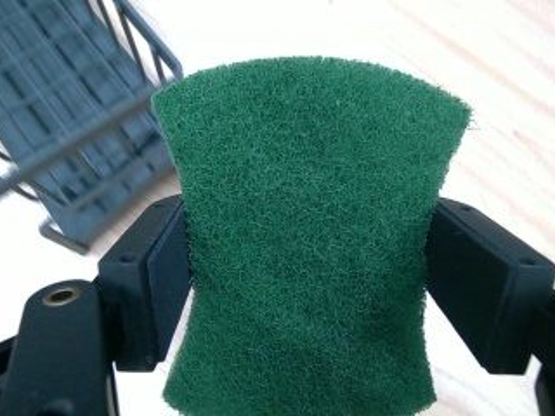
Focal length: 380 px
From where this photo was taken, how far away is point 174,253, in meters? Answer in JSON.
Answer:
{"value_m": 0.080}
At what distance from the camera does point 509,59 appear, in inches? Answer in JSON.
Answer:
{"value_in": 12.1}
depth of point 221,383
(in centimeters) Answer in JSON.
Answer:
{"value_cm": 8.6}
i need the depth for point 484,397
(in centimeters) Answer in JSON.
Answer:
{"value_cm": 22.7}
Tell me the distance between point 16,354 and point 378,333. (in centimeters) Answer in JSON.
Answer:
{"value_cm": 6.8}
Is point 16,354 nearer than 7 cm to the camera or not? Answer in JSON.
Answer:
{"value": true}
